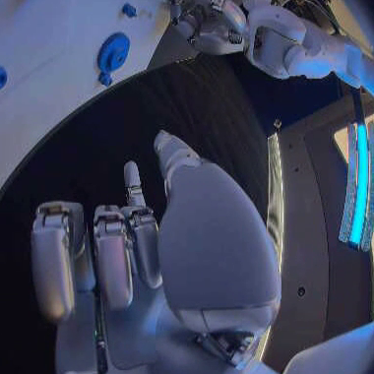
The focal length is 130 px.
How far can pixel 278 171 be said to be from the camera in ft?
7.061

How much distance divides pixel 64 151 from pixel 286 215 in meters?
2.387

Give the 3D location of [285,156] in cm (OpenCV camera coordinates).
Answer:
(185.8, -45.0, 212.7)

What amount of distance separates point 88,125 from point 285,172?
104.92 inches

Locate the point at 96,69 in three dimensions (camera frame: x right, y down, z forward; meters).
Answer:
(-0.132, -0.149, 0.144)

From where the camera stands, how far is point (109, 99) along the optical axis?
0.234 meters

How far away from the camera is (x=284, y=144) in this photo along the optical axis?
7.394ft

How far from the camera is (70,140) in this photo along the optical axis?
17.1 cm

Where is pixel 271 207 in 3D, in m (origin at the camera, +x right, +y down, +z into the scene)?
(1.421, 0.258, 2.017)

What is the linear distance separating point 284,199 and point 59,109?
8.224ft

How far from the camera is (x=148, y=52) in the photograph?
0.766 ft

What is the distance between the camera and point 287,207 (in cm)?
177.7

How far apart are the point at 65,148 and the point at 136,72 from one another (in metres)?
0.213

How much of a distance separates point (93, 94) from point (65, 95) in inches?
2.64

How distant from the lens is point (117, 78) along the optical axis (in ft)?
0.701

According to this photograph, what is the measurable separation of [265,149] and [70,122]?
2875mm

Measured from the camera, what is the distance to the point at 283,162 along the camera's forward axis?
2.151 metres

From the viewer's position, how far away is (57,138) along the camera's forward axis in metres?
0.150
